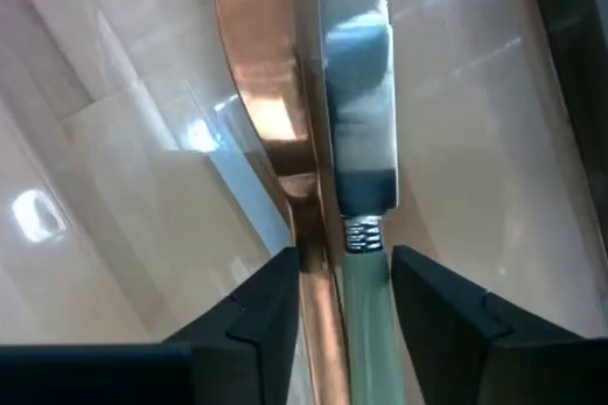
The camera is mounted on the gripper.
How far do I shift left or right to line up with the copper-coloured utensil at column 278, row 124? Round it.

Left 2cm.

What's the distance from the claw tips to the pale-handled knife at column 365, row 159? Round it.

3cm.

What vertical offset, in the gripper frame, lies between the copper-coloured utensil at column 278, row 124 and the gripper's approach axis? Round it.

Up 4cm.

